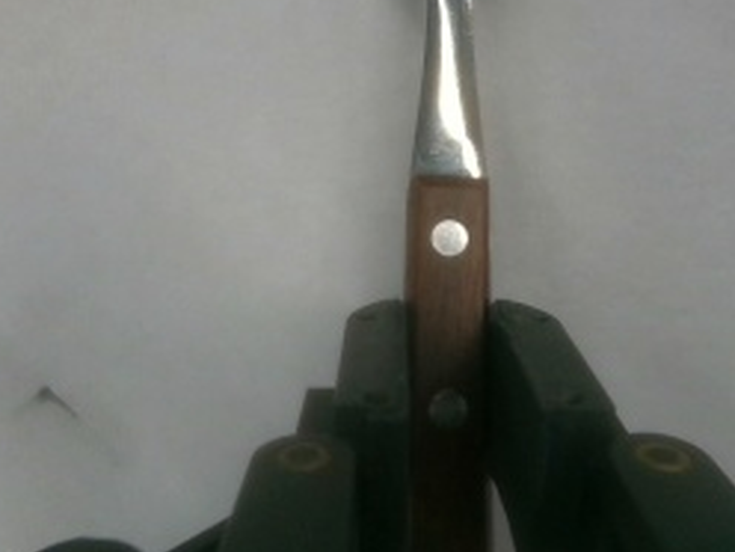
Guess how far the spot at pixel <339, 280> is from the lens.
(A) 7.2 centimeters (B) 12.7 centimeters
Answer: (B) 12.7 centimeters
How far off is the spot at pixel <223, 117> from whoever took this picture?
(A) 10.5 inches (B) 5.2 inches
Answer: (B) 5.2 inches
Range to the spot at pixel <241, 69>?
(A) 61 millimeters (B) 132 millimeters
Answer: (B) 132 millimeters
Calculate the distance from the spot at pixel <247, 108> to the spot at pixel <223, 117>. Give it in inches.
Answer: 0.2 inches
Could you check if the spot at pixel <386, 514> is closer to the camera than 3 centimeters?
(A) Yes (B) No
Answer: (B) No
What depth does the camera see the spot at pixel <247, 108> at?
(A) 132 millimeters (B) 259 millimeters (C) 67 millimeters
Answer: (A) 132 millimeters
